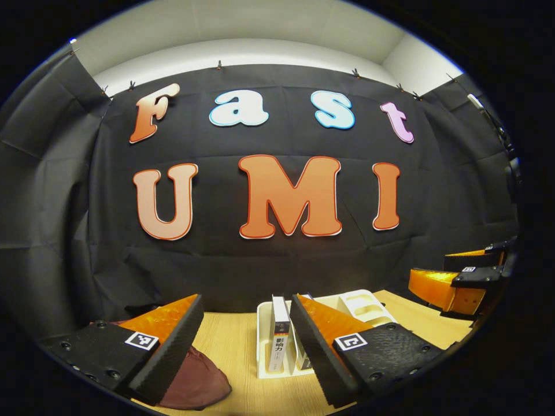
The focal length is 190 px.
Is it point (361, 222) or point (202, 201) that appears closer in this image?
point (202, 201)

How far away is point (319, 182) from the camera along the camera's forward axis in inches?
25.59

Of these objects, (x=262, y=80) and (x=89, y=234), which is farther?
(x=262, y=80)

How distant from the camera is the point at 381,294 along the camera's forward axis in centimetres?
70.6

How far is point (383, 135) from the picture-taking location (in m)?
0.727

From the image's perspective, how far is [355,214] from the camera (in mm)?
681

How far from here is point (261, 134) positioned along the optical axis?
25.22 inches

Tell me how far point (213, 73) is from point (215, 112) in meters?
0.317

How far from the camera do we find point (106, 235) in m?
0.539

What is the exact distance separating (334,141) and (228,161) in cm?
42.6

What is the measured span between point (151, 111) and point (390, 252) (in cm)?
131.1

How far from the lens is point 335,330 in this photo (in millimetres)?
83

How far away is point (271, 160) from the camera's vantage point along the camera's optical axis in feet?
2.060

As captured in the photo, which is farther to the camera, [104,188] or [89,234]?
[104,188]

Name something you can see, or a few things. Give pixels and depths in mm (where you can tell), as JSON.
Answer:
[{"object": "white bookshelf", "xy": [362, 307], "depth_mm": 425}, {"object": "white-spined book", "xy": [280, 335], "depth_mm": 298}, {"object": "dark red schoolbag", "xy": [195, 378]}]

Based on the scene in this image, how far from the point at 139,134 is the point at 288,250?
0.833 meters

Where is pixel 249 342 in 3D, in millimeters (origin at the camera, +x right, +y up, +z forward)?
(-66, -502, 449)

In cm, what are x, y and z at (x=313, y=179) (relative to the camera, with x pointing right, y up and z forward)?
(13.1, 11.5, 64.7)
